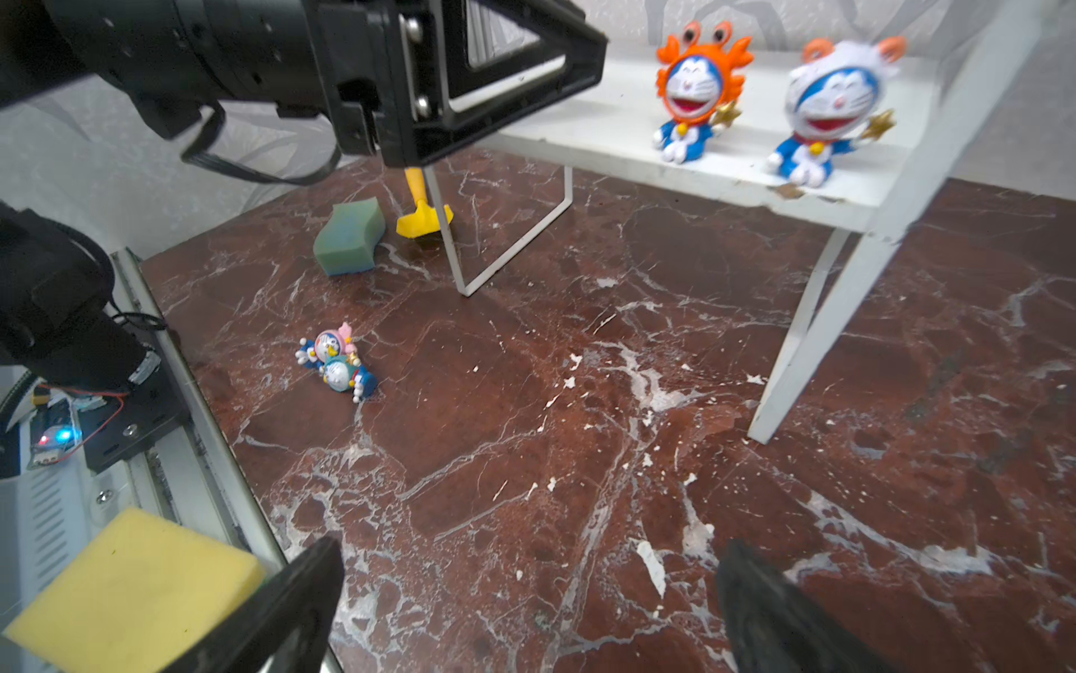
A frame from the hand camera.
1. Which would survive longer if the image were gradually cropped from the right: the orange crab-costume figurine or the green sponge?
The green sponge.
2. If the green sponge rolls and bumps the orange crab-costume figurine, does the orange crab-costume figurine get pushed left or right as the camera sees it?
Right.
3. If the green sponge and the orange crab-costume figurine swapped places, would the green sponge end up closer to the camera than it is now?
Yes.
